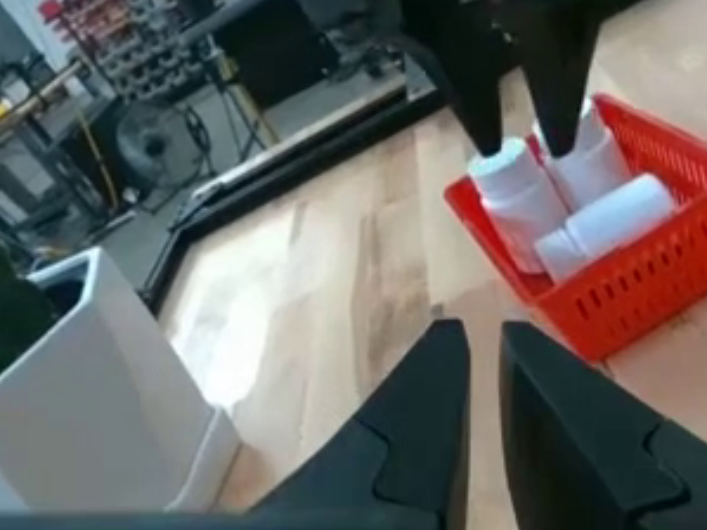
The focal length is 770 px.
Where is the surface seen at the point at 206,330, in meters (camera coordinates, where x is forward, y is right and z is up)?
(0.638, -0.117, -0.052)

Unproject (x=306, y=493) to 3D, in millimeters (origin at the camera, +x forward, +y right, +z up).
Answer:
(62, -4, -18)

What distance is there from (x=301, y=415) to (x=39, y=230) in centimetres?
383.4

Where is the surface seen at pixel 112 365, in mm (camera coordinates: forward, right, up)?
(396, -120, -50)

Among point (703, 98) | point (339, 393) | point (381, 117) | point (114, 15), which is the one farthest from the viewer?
point (114, 15)

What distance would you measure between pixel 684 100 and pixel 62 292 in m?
0.42

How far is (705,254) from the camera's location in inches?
13.26

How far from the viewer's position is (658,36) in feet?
2.04

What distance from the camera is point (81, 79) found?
12.393 ft

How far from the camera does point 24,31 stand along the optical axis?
3939 millimetres

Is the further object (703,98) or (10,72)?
(10,72)

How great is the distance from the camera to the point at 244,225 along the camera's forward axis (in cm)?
80.3

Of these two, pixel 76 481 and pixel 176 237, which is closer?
pixel 76 481

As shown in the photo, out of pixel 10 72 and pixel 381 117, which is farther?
pixel 10 72

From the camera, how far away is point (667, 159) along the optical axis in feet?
1.26

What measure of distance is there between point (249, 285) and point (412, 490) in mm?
615

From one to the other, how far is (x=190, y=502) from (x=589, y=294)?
240 millimetres

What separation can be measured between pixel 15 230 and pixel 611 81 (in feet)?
12.58

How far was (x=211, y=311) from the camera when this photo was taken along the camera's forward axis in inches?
26.24

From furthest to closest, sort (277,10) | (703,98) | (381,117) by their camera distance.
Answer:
(277,10) > (381,117) > (703,98)

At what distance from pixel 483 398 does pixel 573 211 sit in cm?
33.0

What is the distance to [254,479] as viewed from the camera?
17.36 inches

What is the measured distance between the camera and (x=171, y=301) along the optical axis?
73.9cm
